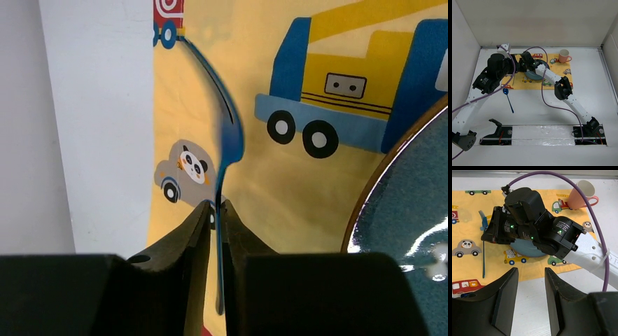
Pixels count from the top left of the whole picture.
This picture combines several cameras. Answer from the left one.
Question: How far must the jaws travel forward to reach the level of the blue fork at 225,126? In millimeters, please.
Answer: Roughly 52 mm.

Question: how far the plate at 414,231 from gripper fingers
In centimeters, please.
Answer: Roughly 8.9 cm.

